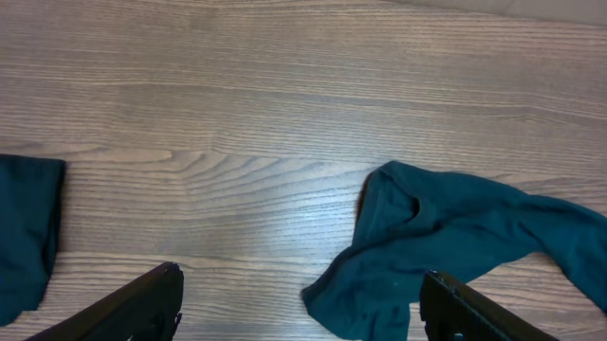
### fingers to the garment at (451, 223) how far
335 mm

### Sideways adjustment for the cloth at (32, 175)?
281 mm to the left

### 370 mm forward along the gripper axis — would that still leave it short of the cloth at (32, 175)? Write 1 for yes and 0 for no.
0

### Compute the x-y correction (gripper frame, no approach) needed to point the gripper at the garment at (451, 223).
180 mm to the right and 150 mm down

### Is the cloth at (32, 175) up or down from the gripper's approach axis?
down

